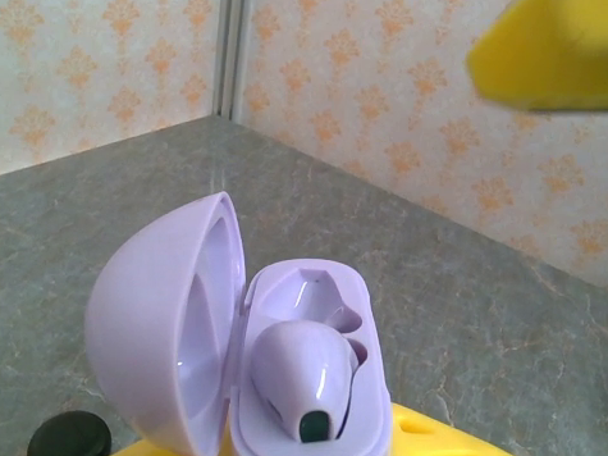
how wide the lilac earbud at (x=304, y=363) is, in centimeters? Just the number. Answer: 1.2
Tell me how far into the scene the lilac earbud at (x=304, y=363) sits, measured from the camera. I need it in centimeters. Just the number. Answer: 5.7
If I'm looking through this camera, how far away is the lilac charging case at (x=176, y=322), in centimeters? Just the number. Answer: 5.3
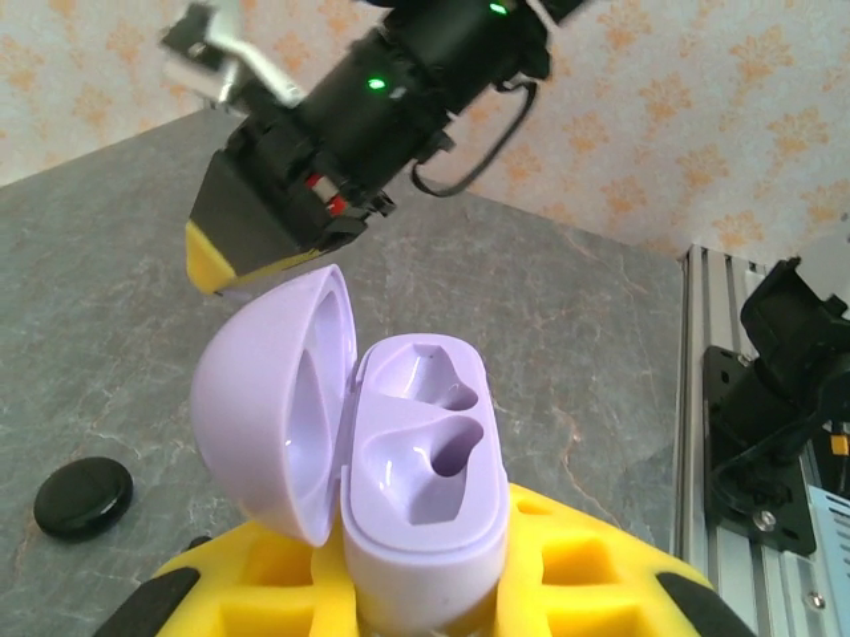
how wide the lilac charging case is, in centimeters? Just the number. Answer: 4.3
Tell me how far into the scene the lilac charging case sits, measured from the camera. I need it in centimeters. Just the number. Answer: 6.6
